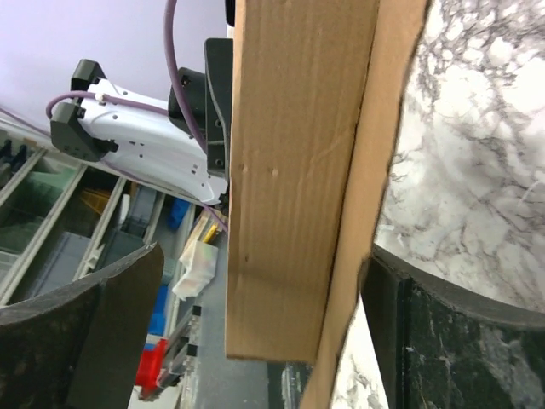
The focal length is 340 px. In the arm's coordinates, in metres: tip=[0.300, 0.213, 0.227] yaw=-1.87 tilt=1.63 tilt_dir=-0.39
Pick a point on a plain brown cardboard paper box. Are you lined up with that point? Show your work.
Plain brown cardboard paper box: pixel (307, 100)
Where the gripper would land if lowered vertically: (268, 250)
Offset right in the image ≈ 0.061 m
Offset up in the image ≈ 0.019 m
Image right, in the arm's axes = (cos(yaw), sin(yaw)) = (cos(-1.87), sin(-1.87)) = (-0.295, -0.956)
Image up, in the arm's axes = (-sin(yaw), cos(yaw)) = (0.956, -0.295)
Move = offset right × image right + offset up × image up = 0.061 × (-0.295, -0.956) + 0.019 × (0.956, -0.295) = (0.000, -0.064) m
New position = tip + move = (0.300, 0.213) + (0.000, -0.064) = (0.300, 0.149) m
Length of the move = √(0.000² + (-0.064)²) = 0.064 m
Lined up (within 0.02 m)? 0.064 ≥ 0.02, so no
